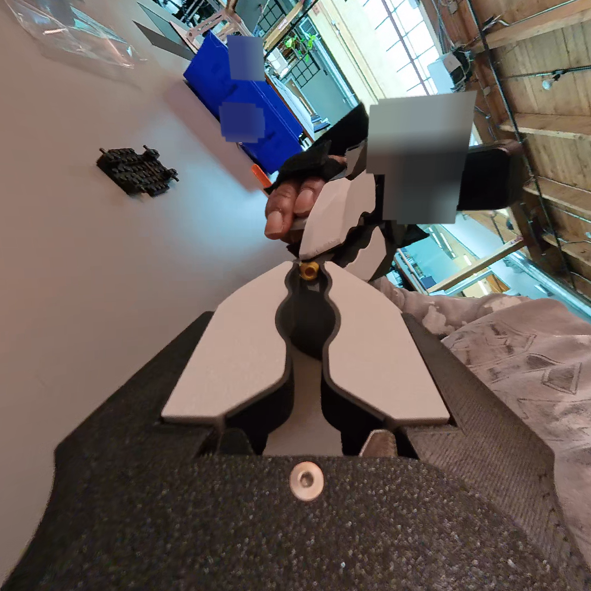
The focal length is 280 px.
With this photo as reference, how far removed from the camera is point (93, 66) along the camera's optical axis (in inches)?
12.58

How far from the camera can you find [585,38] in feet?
8.502

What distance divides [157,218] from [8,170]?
0.097 meters

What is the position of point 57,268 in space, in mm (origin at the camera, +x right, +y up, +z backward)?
(-134, 16, -168)

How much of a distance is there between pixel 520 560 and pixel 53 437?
0.532ft

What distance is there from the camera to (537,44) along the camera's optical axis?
3116 millimetres

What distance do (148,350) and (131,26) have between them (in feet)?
2.190

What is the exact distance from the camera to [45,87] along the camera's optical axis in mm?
240

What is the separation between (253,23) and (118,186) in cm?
109.1

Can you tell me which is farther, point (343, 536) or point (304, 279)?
point (304, 279)

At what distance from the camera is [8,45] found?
235mm

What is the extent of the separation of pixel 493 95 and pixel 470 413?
19.742ft

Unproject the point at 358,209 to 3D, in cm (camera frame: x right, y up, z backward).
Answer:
(3.7, 5.2, -16.3)

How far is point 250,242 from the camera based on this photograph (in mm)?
389

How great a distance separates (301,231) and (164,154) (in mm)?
225

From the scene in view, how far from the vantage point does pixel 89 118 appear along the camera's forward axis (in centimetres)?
26.5

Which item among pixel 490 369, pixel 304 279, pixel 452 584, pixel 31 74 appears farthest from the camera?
pixel 490 369

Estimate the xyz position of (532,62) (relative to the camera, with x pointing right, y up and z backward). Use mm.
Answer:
(3042, 3000, -3352)

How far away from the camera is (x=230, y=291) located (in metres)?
0.289

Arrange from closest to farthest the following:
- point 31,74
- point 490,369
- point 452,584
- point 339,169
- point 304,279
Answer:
1. point 452,584
2. point 304,279
3. point 339,169
4. point 31,74
5. point 490,369

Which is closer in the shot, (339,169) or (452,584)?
(452,584)

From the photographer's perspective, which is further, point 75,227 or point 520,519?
point 75,227

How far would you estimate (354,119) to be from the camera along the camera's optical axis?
0.663ft
